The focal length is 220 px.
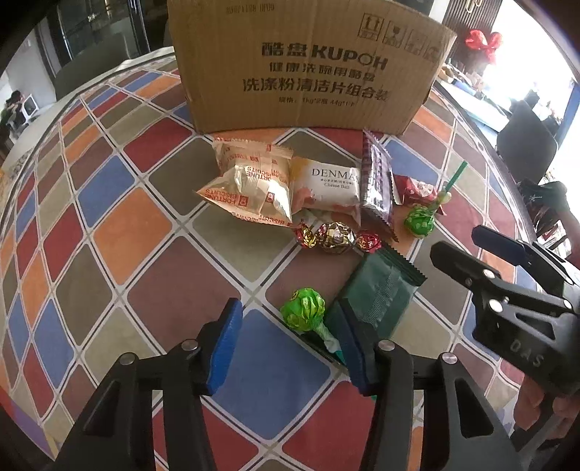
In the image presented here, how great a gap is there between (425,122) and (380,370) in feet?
1.079

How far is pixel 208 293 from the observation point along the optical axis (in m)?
0.139

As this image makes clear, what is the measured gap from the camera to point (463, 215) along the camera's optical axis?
0.180 meters

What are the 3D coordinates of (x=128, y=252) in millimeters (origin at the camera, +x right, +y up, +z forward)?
(-125, -4, 144)

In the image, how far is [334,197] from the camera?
0.144m

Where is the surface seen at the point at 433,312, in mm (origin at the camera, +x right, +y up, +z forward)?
(114, -52, 141)

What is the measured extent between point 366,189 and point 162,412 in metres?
0.213

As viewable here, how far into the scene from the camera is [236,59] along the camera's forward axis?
0.120 meters

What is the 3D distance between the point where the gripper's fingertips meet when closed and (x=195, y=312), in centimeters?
6.1

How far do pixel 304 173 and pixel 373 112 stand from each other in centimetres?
11.4

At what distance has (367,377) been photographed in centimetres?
6.2

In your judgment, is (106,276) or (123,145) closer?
(106,276)

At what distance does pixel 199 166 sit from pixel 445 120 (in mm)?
375

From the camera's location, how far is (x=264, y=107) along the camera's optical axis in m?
0.171

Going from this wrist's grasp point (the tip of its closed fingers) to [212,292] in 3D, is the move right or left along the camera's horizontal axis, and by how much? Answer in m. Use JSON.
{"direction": "left", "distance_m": 0.049}

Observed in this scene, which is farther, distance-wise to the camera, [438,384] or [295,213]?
[295,213]

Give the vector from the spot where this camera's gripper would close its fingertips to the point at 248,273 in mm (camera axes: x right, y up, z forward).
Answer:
(-25, 17, 15)

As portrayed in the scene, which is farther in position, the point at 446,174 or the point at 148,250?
the point at 446,174

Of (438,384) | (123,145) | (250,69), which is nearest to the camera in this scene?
(438,384)

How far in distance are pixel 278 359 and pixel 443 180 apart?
239 mm

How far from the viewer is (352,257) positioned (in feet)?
0.506

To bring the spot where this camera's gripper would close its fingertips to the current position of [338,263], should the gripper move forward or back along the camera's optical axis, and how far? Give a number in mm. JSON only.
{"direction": "forward", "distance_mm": 22}

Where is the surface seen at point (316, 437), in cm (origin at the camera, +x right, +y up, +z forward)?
(1.9, -12.4, 10.5)

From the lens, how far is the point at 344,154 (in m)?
0.192

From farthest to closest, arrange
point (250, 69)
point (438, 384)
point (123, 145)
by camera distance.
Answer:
1. point (123, 145)
2. point (250, 69)
3. point (438, 384)

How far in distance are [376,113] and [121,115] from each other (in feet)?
1.112

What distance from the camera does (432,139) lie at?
22.4 cm
